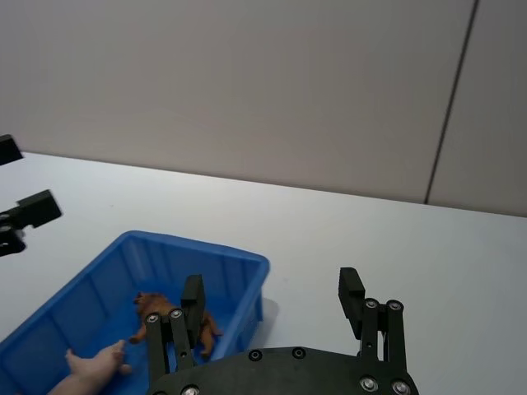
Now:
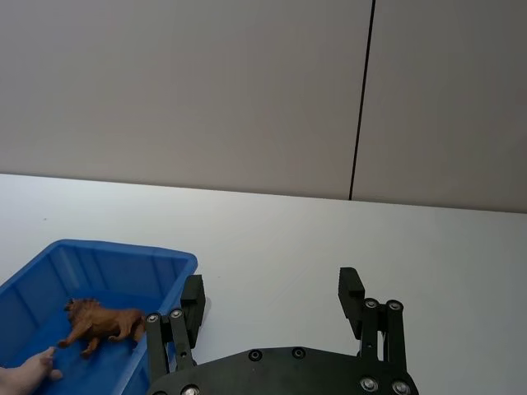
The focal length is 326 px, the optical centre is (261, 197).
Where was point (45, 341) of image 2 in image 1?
[114, 332]
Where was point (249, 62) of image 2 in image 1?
[326, 50]
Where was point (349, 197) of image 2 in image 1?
[425, 200]
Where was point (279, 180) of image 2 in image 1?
[348, 178]
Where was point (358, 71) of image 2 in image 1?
[454, 59]
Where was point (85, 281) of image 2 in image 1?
[151, 274]
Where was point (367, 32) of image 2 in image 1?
[471, 13]
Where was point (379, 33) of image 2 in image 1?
[486, 14]
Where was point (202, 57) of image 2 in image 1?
[275, 44]
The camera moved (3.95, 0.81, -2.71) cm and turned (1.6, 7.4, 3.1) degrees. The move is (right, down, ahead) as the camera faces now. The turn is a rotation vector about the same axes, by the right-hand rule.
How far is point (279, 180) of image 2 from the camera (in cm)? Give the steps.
Match in image 1: (348, 178)
Lens distortion: small
Corrected for the turn = (348, 178) rotated by (-1.6, -7.4, -3.1) degrees = (303, 184)
Shift in x = 303 − 279 = 24 px
Pixels from centre = 303 − 261 = 42 px
Depth = (focal length × move right − pixels from centre × move ahead) ÷ shift = (326 × 3.95 − 42 × (-2.71)) ÷ 24 = (1287.7 − (-113.82)) ÷ 24 = 1401.52 ÷ 24 = 58.4 cm
